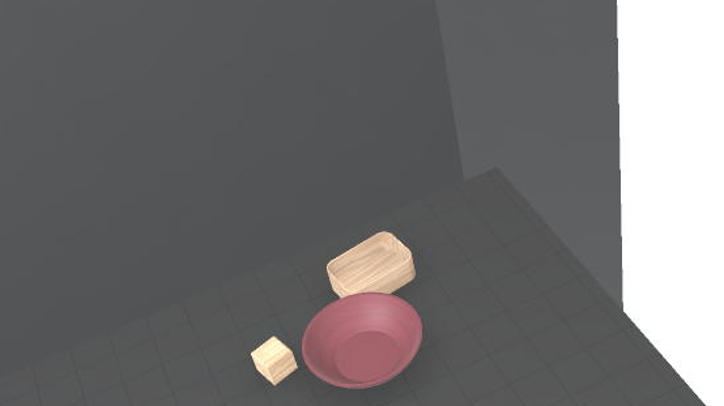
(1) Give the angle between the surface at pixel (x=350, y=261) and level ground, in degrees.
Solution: 89°
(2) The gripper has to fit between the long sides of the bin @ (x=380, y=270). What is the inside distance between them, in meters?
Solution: 0.057 metres
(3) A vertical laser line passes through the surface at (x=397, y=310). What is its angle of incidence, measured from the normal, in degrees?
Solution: 57°
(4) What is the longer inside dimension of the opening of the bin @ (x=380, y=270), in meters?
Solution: 0.082 metres
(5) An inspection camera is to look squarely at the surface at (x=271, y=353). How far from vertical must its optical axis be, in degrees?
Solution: 1°
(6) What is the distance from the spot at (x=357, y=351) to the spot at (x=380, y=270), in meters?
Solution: 0.118 metres
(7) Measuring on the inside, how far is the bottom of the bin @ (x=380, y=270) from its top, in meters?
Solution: 0.028 metres
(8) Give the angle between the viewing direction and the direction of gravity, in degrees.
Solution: 49°
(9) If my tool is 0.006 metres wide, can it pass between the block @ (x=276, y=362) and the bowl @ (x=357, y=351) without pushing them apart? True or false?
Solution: true
